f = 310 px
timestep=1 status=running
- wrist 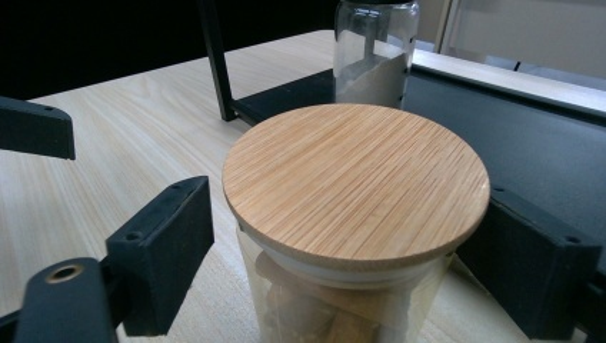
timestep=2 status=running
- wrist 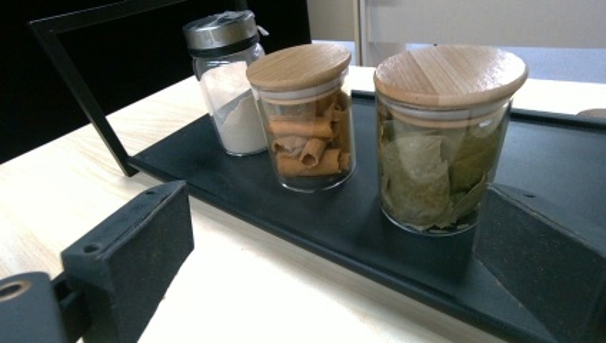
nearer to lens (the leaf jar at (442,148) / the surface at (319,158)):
The leaf jar at (442,148).
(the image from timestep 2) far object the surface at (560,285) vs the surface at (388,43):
The surface at (388,43).
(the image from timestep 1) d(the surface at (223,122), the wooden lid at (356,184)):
22.4 centimeters.
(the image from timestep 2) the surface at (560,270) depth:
6.7 centimeters.
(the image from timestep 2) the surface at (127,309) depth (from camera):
6.4 centimeters.
